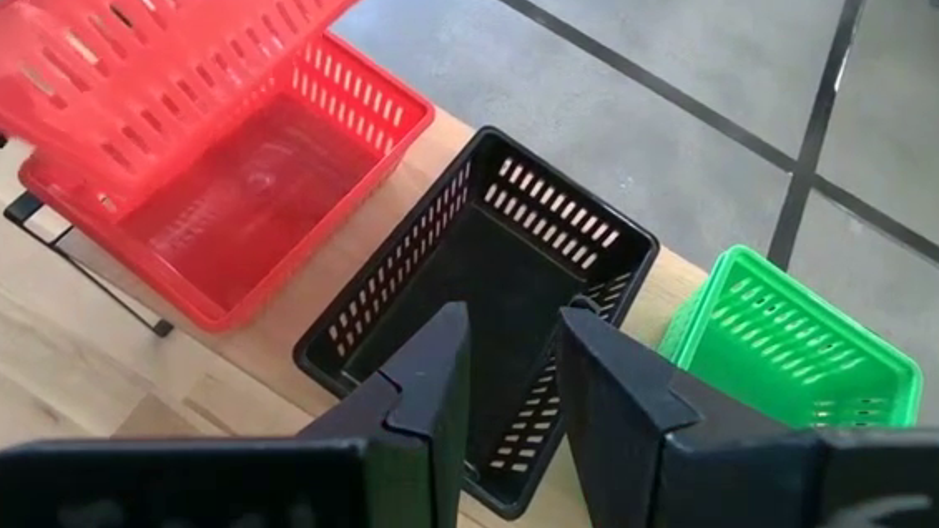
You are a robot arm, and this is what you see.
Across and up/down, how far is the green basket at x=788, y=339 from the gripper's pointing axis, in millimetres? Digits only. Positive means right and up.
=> [168, -103]
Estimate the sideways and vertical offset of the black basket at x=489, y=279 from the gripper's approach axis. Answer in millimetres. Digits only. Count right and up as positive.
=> [3, -79]
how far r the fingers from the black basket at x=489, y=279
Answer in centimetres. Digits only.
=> 20.4
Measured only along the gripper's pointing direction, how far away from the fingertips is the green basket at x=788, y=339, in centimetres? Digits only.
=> 16.2
